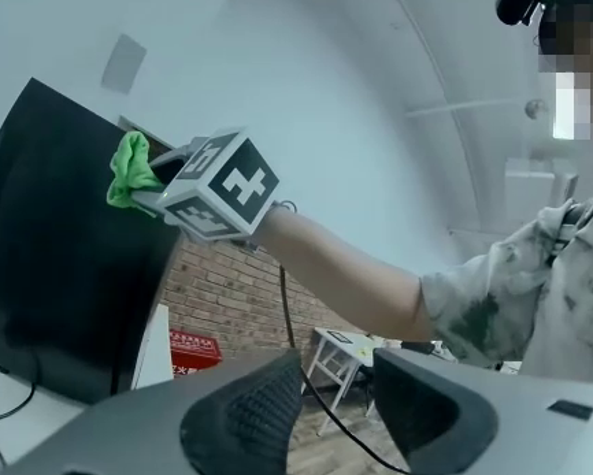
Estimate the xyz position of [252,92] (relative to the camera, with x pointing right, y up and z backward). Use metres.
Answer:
(-0.271, 0.809, -1.043)

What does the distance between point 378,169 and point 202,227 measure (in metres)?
1.840

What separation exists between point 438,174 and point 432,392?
3248 mm

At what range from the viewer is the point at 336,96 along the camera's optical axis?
1.362 metres

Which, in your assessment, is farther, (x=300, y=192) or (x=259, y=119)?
(x=300, y=192)

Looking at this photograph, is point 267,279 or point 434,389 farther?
point 267,279

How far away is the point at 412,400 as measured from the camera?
6.4 cm

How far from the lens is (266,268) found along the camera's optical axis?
1388mm

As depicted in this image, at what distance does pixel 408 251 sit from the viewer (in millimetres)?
2194

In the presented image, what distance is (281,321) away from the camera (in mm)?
1482

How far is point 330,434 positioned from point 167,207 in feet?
6.446

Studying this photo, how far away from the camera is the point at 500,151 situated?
1605 mm

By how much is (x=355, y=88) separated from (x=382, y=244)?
1.434 meters

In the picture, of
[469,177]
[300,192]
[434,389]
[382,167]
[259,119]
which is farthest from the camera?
[469,177]

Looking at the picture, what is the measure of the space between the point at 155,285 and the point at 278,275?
1157 mm

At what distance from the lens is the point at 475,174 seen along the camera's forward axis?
2.068 m

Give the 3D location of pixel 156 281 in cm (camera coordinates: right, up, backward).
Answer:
(-22.5, -6.7, -30.7)

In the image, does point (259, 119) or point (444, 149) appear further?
point (444, 149)

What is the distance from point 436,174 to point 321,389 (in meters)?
3.137

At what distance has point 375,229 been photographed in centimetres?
179.4

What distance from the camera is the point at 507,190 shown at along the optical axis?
1532mm

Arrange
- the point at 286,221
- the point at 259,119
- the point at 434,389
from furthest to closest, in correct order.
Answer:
the point at 259,119
the point at 286,221
the point at 434,389

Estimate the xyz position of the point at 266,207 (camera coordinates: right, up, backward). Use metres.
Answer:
(-0.028, 0.027, -0.189)
